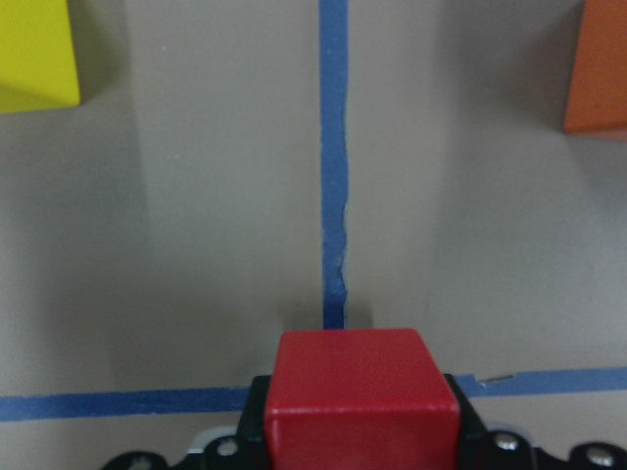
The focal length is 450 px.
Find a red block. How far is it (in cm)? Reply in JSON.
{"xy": [362, 400], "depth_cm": 12.0}
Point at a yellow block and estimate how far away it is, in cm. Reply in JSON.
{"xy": [37, 64], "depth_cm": 12.5}
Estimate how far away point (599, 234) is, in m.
0.171
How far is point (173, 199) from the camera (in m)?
0.161
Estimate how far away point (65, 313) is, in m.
0.165
